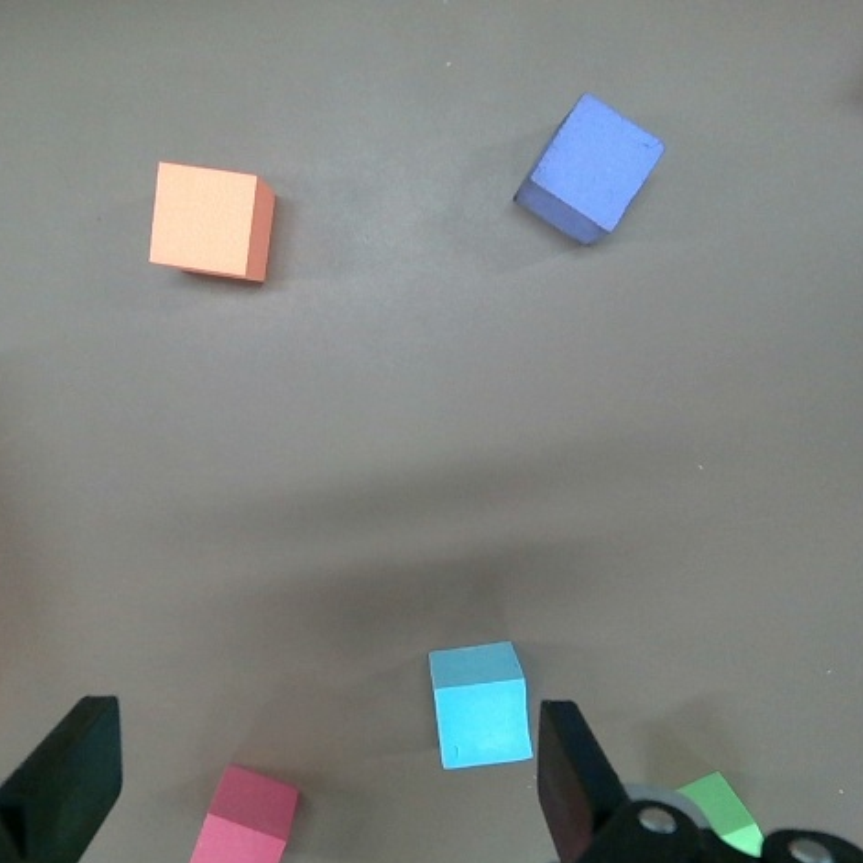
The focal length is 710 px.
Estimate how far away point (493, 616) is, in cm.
52.4
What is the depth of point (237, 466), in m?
0.512
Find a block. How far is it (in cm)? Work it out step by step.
Position in the image: (598, 160)
Edges: (555, 225), (624, 120)
Size in the image = √((624 - 555)² + (225 - 120)²) = 126 px
Physical size ≈ 7.2 cm
Depth = focal length × physical size / size in the image = 710 × 7.2 / 126 = 40.6 cm
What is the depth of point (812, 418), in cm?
49.6
